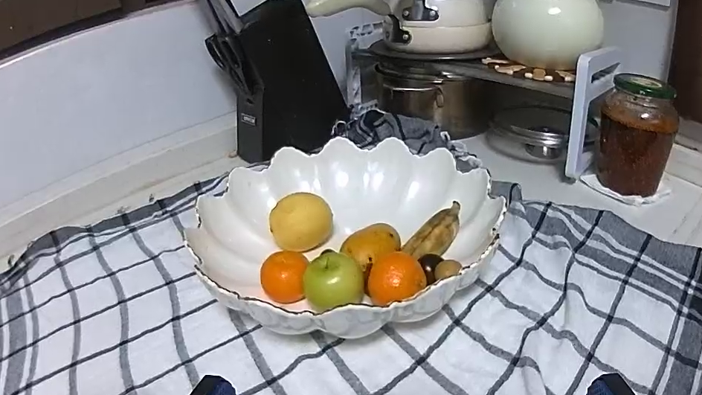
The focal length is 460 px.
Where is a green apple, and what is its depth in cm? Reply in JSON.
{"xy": [334, 280], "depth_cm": 34.5}
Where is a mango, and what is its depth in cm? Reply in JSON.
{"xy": [371, 243], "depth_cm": 38.8}
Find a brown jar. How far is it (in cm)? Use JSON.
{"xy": [636, 135], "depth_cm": 49.5}
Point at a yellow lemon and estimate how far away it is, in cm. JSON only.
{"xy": [300, 221], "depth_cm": 41.3}
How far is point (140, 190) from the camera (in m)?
0.593
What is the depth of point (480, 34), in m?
0.632
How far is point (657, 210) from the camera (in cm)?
52.3
